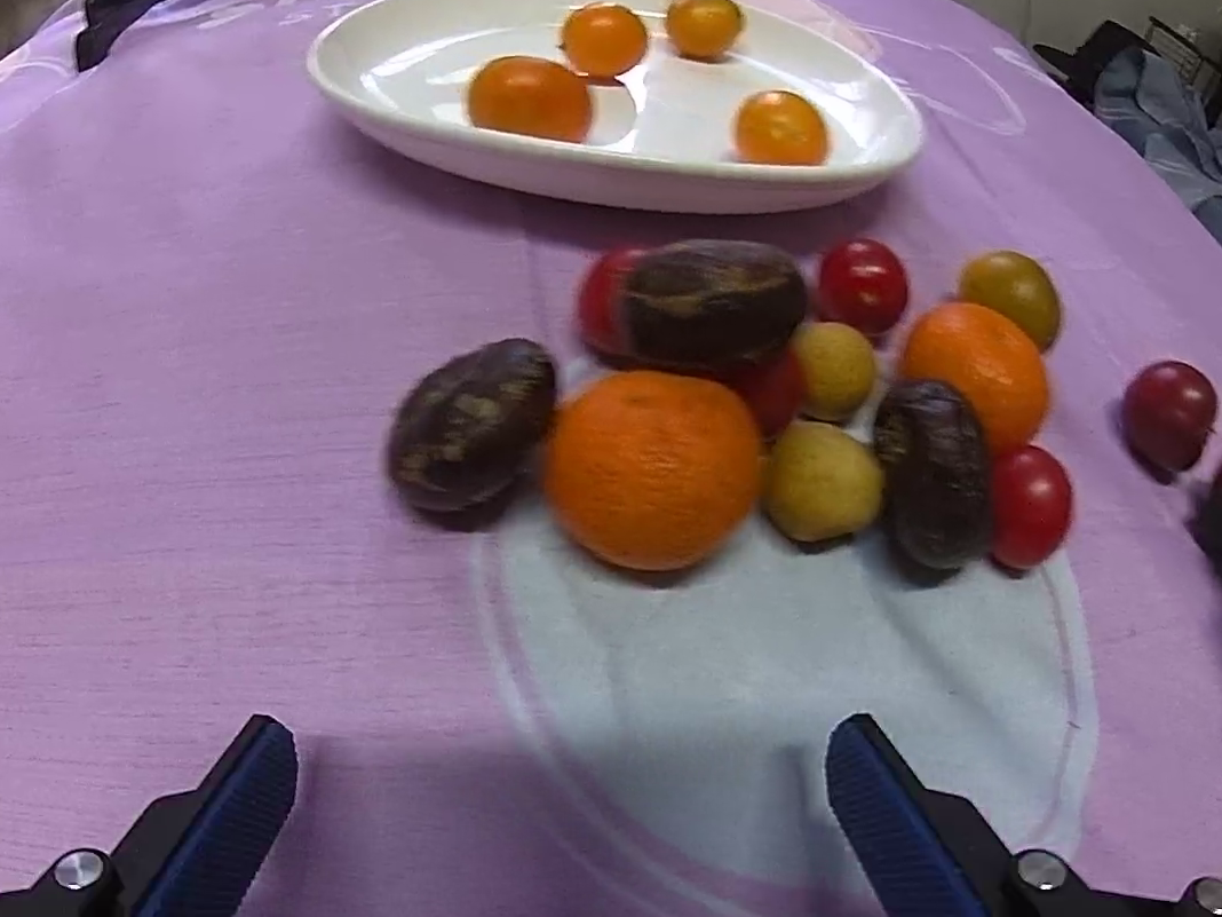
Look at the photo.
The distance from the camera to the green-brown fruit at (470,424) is 0.132 meters.
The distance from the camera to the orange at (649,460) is 0.128 meters.
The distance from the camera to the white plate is 0.264 meters.
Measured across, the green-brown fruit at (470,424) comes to 0.039 meters.
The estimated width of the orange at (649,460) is 0.043 meters.
